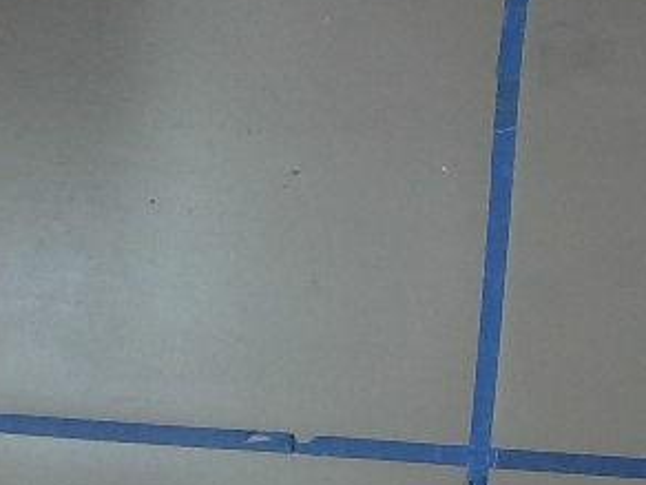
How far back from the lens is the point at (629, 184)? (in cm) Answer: 45 cm
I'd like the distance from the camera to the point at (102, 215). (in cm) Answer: 49 cm
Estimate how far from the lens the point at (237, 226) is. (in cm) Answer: 48 cm
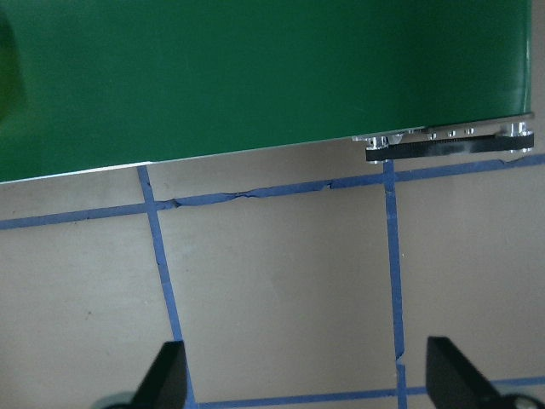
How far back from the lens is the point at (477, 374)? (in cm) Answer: 12 cm
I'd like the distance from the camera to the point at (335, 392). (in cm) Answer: 44 cm
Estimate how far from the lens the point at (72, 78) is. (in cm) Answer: 30 cm
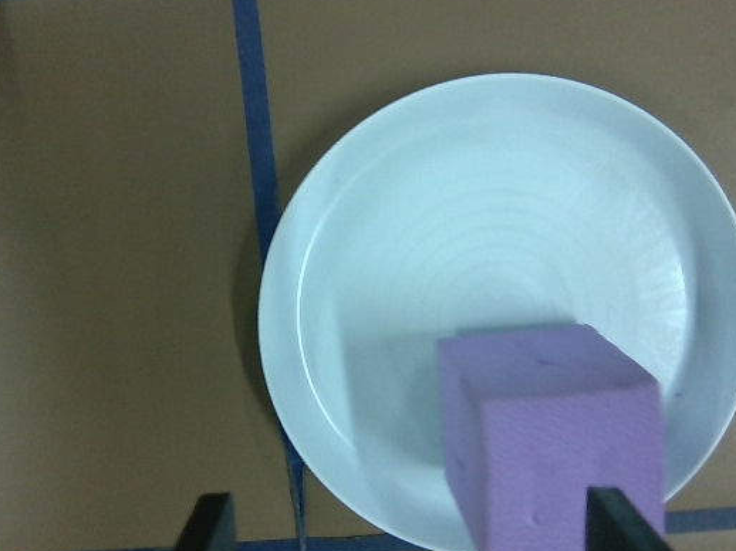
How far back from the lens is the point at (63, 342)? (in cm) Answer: 28 cm
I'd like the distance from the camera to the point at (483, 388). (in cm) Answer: 22 cm
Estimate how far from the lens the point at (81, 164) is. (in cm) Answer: 27 cm
